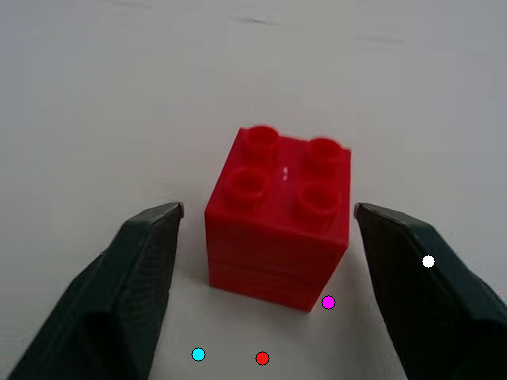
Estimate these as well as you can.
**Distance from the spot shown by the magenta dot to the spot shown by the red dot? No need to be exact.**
3 cm.

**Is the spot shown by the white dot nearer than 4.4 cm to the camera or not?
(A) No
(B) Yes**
A

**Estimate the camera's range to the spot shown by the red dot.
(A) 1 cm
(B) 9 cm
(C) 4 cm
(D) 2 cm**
B

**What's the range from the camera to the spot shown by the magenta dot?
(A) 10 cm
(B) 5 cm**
A

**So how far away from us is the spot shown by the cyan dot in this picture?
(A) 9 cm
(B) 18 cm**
A

